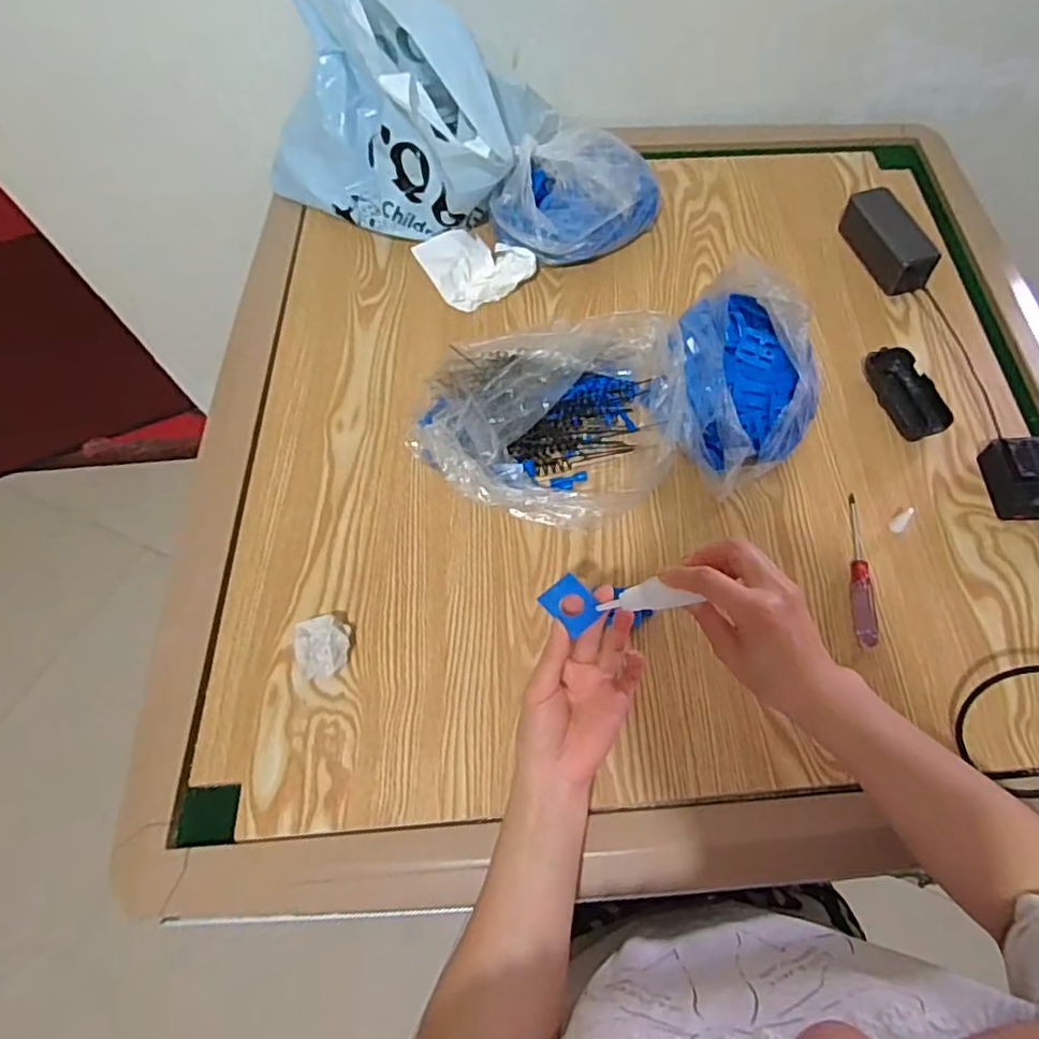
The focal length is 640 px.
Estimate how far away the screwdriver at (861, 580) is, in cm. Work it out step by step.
Opposite edges: (848, 495), (870, 648)
Actual span parallel to the image plane ≈ 14.3 cm
Span in the image = sqrt((870 - 848)^2 + (648 - 495)^2) = 155 px
Depth = focal length * actual span / span in the image = 640 * 14.3 / 155 = 59.0 cm
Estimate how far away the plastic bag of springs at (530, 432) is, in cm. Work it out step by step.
Opposite edges: (411, 431), (679, 429)
Actual span parallel to the image plane ≈ 26.4 cm
Span in the image = sqrt((679 - 411)^2 + (431 - 429)^2) = 268 px
Depth = focal length * actual span / span in the image = 640 * 26.4 / 268 = 63.0 cm
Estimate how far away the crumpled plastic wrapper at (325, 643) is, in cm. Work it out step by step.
Opposite edges: (321, 615), (321, 681)
Actual span parallel to the image plane ≈ 5.6 cm
Span in the image = 681 - 615 = 66 px
Depth = focal length * actual span / span in the image = 640 * 5.6 / 66 = 54.3 cm
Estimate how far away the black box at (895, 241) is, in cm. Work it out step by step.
Opposite edges: (853, 194), (923, 288)
Actual span parallel to the image plane ≈ 13.9 cm
Span in the image = sqrt((923 - 853)^2 + (288 - 194)^2) = 117 px
Depth = focal length * actual span / span in the image = 640 * 13.9 / 117 = 76.0 cm
